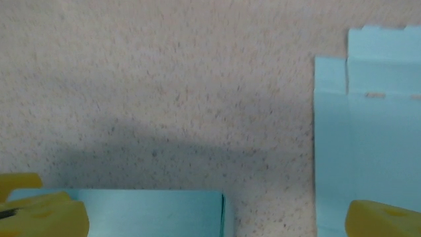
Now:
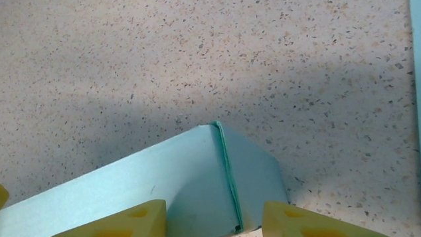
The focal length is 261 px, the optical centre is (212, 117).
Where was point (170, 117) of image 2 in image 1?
[147, 150]
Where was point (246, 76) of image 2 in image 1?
[211, 126]
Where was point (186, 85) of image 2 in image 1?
[163, 126]
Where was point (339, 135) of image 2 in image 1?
[270, 173]
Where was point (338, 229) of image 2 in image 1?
on the gripper
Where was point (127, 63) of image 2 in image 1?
[110, 100]
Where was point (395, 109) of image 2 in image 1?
[303, 160]
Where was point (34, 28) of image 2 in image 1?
[6, 49]
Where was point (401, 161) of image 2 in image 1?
[305, 192]
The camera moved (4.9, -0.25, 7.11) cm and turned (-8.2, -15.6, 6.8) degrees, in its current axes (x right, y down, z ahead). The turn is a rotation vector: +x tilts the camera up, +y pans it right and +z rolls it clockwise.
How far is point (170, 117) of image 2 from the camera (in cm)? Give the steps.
Same point in image 1: (147, 150)
Lens distortion: small
Corrected for the turn = (147, 150) rotated by (8.2, 15.6, -6.8) degrees = (222, 115)
Shift in x = 222 - 170 = 52 px
Pixels from centre = 222 - 212 = 10 px
Depth = (focal length * move right - pixels from centre * move ahead) / shift = (261 * 4.9 - 10 * 7.11) / 52 = (1278.9 - 71.1) / 52 = 1207.8 / 52 = 23.2 cm
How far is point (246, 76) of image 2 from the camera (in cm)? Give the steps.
Same point in image 1: (211, 126)
Lens distortion: small
Corrected for the turn = (211, 126) rotated by (8.2, 15.6, -6.8) degrees = (283, 84)
Shift in x = 283 - 246 = 37 px
Pixels from centre = 283 - 212 = 71 px
Depth = (focal length * move right - pixels from centre * move ahead) / shift = (261 * 4.9 - 71 * 7.11) / 37 = (1278.9 - 504.81) / 37 = 774.09 / 37 = 20.9 cm
